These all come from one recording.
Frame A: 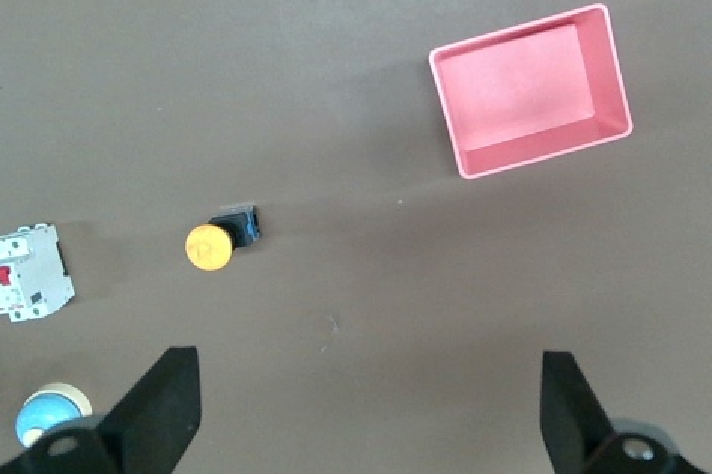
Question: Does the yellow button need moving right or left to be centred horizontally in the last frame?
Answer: right

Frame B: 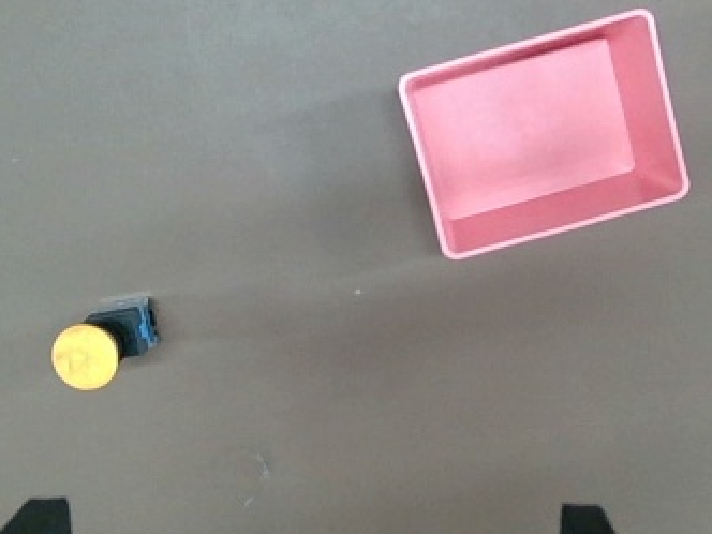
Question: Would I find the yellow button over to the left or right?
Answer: left

